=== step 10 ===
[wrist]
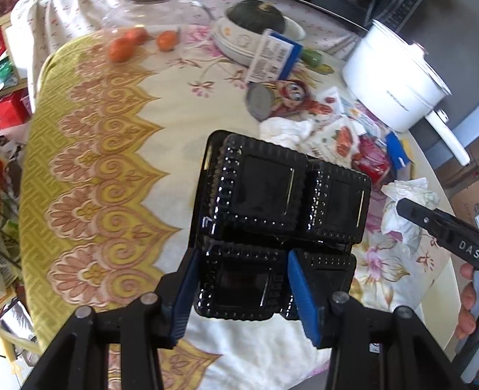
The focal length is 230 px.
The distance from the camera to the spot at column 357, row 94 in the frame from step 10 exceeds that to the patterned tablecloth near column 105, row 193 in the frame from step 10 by 20.8 cm.
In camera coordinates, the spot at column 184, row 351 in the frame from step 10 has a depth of 15.4 cm.
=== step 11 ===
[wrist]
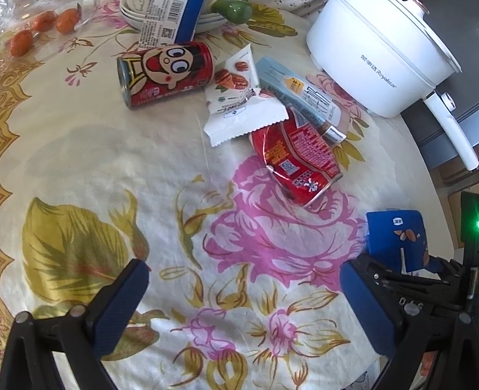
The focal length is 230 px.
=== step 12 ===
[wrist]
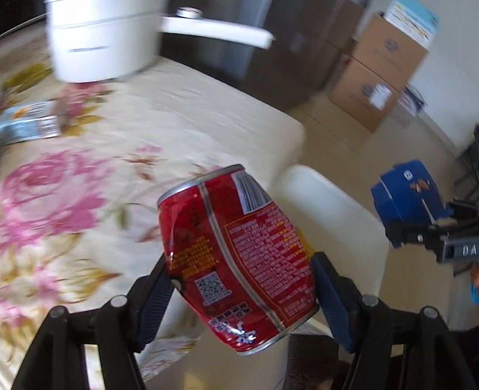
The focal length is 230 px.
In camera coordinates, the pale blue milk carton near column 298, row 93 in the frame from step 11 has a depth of 20.6 cm.
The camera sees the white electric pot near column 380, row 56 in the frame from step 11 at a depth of 21.0 cm.
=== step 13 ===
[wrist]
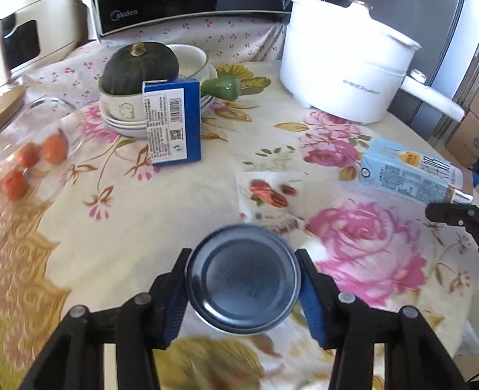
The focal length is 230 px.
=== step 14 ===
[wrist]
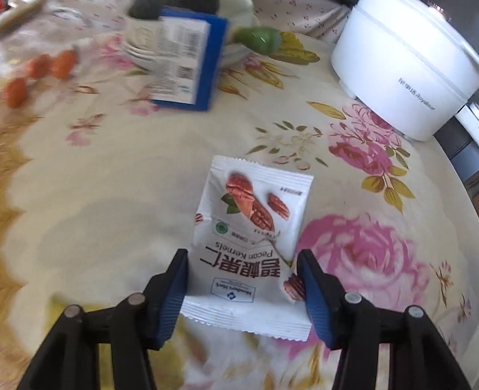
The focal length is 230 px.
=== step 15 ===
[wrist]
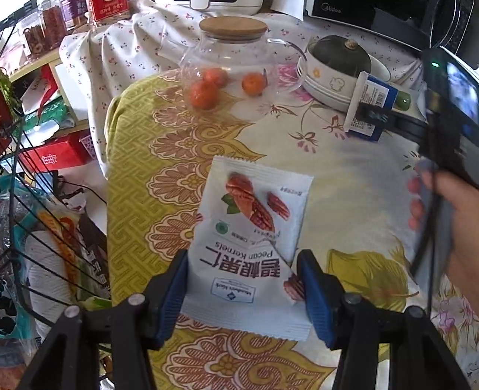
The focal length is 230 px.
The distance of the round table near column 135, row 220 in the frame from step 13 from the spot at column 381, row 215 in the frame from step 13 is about 27.0 cm.
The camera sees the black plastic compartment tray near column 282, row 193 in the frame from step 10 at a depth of 11.4 cm.
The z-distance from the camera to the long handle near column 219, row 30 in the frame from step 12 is 33.0 cm.
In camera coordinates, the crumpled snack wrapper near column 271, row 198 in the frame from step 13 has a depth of 23.3 cm.
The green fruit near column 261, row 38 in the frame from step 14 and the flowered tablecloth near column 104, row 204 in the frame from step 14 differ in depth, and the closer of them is the flowered tablecloth.
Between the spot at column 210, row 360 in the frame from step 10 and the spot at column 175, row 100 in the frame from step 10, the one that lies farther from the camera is the spot at column 175, row 100 in the frame from step 10.
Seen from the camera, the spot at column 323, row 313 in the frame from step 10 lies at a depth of 6.6 cm.
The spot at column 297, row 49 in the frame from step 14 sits 31.2 cm from the camera.
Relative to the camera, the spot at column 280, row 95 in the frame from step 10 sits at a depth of 26.6 cm.
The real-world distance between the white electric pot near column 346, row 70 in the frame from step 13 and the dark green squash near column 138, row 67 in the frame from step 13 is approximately 26.7 cm.
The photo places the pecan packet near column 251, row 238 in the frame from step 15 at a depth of 11.0 cm.
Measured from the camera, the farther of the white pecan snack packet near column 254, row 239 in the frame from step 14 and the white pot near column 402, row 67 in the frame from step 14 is the white pot.
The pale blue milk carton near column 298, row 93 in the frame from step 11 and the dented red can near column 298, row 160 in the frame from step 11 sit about 7.4 cm from each other.
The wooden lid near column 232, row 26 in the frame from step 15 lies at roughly 21.2 cm from the camera.
